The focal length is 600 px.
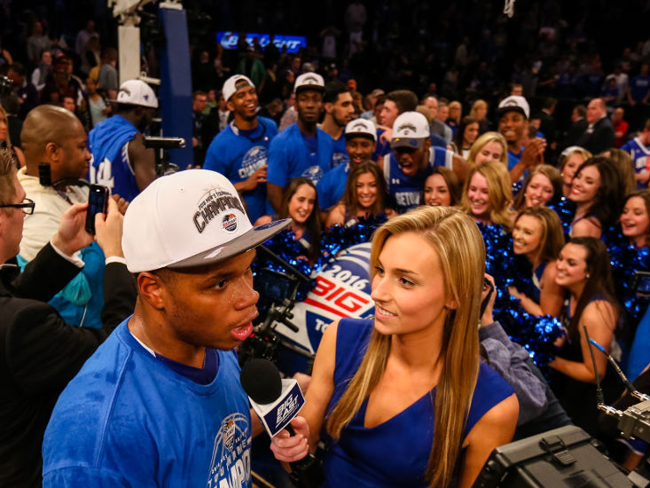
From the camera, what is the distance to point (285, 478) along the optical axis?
2393 millimetres

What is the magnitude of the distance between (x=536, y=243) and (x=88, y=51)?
38.1 ft

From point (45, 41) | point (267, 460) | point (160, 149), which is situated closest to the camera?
point (267, 460)

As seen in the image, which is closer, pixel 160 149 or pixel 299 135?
pixel 160 149

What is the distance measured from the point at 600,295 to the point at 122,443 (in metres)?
2.66

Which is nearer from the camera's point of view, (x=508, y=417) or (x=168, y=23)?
(x=508, y=417)

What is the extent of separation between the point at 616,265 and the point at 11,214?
10.6 feet

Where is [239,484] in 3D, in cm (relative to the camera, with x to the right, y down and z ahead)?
(-20, 56, 139)

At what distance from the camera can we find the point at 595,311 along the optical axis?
302 cm

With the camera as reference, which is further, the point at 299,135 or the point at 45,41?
the point at 45,41

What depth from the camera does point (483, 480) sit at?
3.43 feet

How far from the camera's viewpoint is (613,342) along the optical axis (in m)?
3.07

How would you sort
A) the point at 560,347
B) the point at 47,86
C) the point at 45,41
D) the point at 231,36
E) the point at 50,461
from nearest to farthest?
the point at 50,461 < the point at 560,347 < the point at 47,86 < the point at 45,41 < the point at 231,36

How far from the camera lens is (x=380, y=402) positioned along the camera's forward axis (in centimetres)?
177

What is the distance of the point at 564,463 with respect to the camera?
1.06 meters

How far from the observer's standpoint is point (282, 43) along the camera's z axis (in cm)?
1752

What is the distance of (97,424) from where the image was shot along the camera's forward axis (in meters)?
1.09

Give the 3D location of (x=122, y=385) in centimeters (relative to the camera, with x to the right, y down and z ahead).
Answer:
(-40, 28, 116)

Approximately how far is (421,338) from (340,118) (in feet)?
12.5

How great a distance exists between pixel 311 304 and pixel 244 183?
2.70 meters

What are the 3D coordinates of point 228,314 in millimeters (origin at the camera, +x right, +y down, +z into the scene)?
(-202, 147, 1241)

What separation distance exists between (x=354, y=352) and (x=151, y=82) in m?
4.00

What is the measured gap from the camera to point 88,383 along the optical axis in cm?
116
